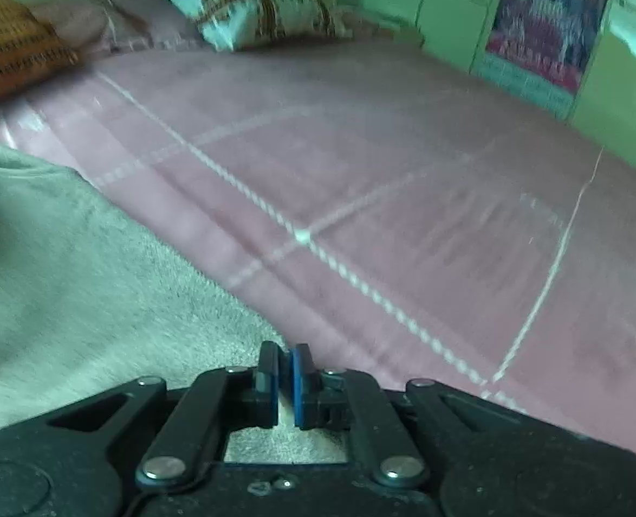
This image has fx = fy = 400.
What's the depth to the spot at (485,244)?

329 mm

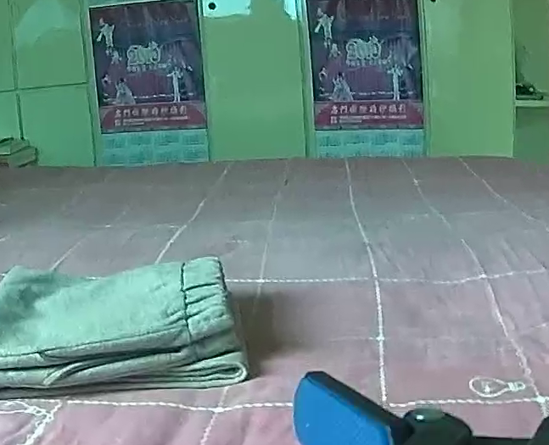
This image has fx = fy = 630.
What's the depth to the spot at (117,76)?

2142 mm

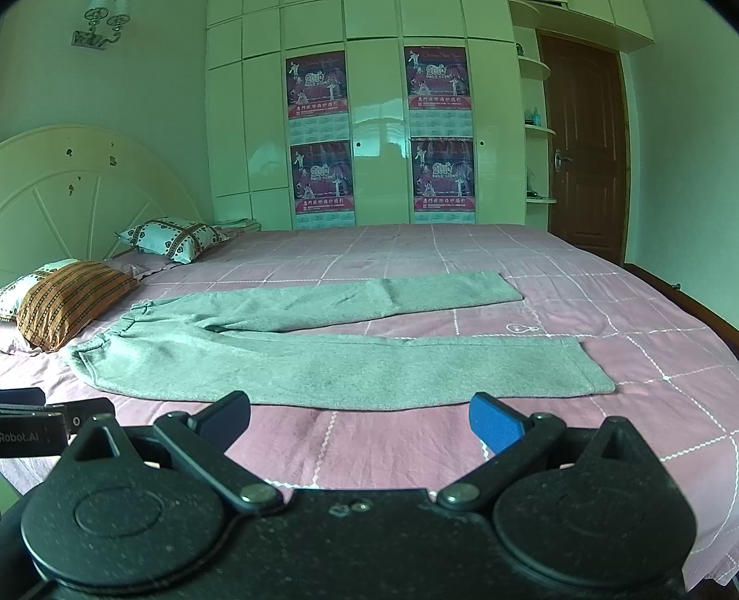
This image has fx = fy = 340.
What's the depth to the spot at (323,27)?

1610 mm

